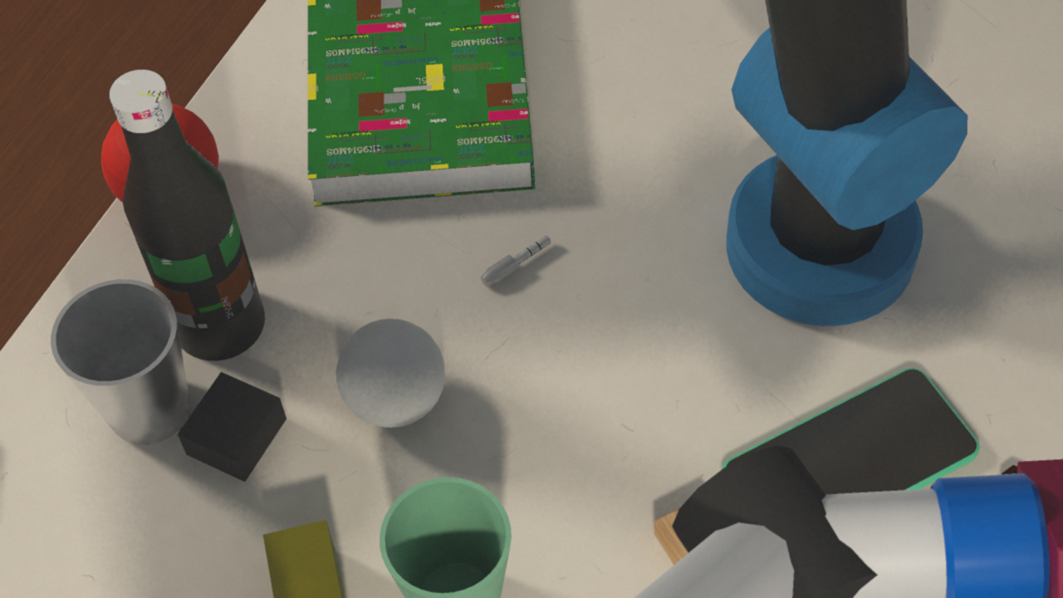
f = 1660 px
Give me the depth of the cup at <120, 348>. (in m)
Answer:
1.028 metres
Can you tell how far the ball at <390, 373> is from the camera in m?
Answer:
0.982 metres
What's the depth of the plug at <511, 263> in this frame in m?
Answer:
1.083 metres
What's the depth to the spot at pixel <164, 592> in m?
Answer:
0.977 metres
Given 2 metres, is the spot at pixel <590, 414> nearer the camera than that? (Y/N)
Answer:
Y
Let me know the depth of the spot at pixel <321, 113>. (in m)
Answer:
1.132 metres
Estimate the true distance between the plug at <511, 263> and the ball at <390, 373>. (in m)
Answer:
0.141 metres
distance camera the spot at pixel <455, 330>
(in m)
Answer:
1.070 metres
